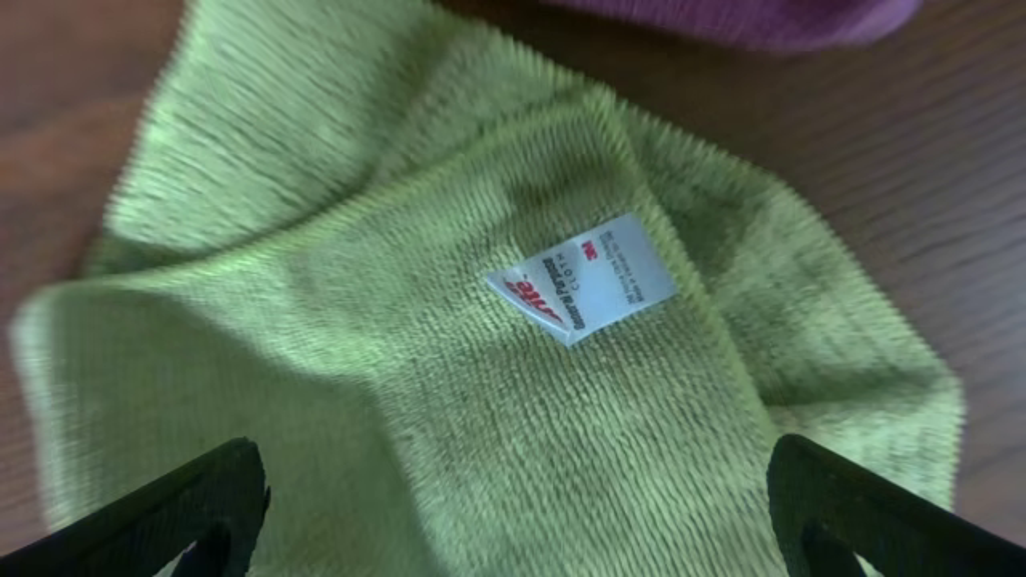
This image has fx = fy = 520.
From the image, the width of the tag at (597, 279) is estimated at 2.0 cm.
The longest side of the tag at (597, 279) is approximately 3.1 cm.
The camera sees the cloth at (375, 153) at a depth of 12.4 cm.
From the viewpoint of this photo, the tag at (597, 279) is 11.1 cm away.
